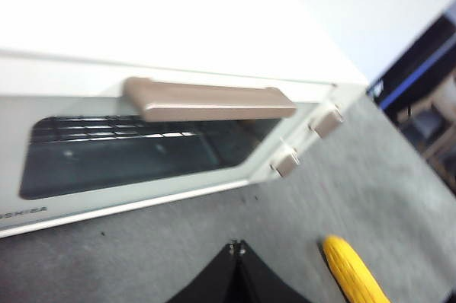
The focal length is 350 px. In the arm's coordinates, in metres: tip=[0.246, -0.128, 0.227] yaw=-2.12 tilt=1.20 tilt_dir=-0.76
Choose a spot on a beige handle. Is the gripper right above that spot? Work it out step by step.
Beige handle: at (158, 101)
Going straight down, the gripper lands: below the image
Gap right in the image: about -0.041 m
Gap up in the image: about 0.101 m
Image right, in the arm's axes = (cos(yaw), sin(yaw)) = (cos(-2.12), sin(-2.12)) = (-0.522, -0.853)
Image up, in the arm's axes = (-sin(yaw), cos(yaw)) = (0.853, -0.522)
Move = gap right * image right + gap up * image up = -0.041 * (-0.522, -0.853) + 0.101 * (0.853, -0.522) = (0.108, -0.018) m
New position = tip + move = (0.246, -0.128) + (0.108, -0.018) = (0.354, -0.146) m
Distance to move = sqrt(0.108^2 + (-0.018)^2) = 0.109 m
Lined up (within 0.02 m)? 0.109 >= 0.02, so no
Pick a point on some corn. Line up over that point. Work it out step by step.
Corn: at (369, 301)
Going straight down, the gripper lands: below the image
Gap right in the image: about 0.284 m
Gap up in the image: about 0.133 m
Image right, in the arm's axes = (cos(yaw), sin(yaw)) = (cos(-2.12), sin(-2.12)) = (-0.522, -0.853)
Image up, in the arm's axes = (-sin(yaw), cos(yaw)) = (0.853, -0.522)
Move = gap right * image right + gap up * image up = 0.284 * (-0.522, -0.853) + 0.133 * (0.853, -0.522) = (-0.035, -0.312) m
New position = tip + move = (0.246, -0.128) + (-0.035, -0.312) = (0.211, -0.440) m
Distance to move = sqrt((-0.035)^2 + (-0.312)^2) = 0.314 m
Lined up to begin with (within 0.02 m)? 0.314 >= 0.02, so no
